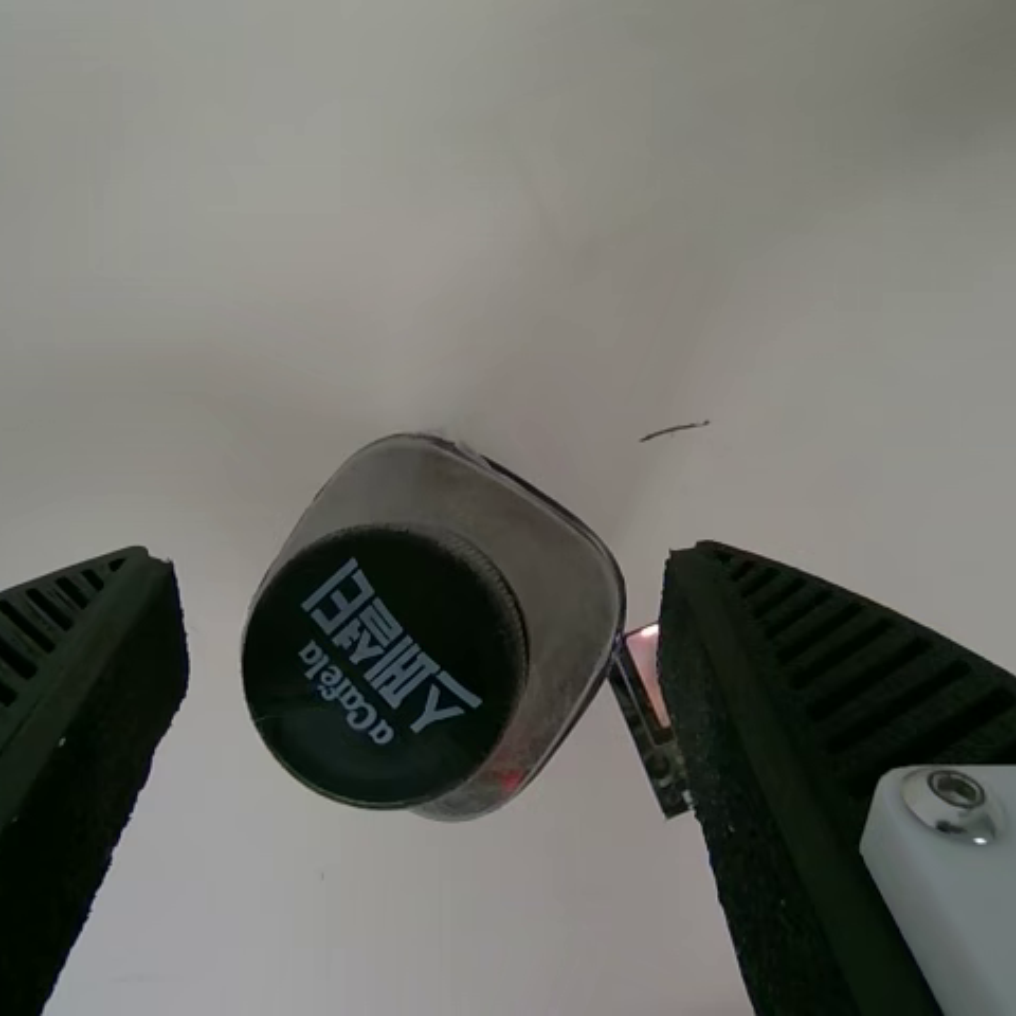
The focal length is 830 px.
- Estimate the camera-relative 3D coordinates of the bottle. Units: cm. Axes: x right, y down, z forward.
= (-0.5, 1.7, 11.0)
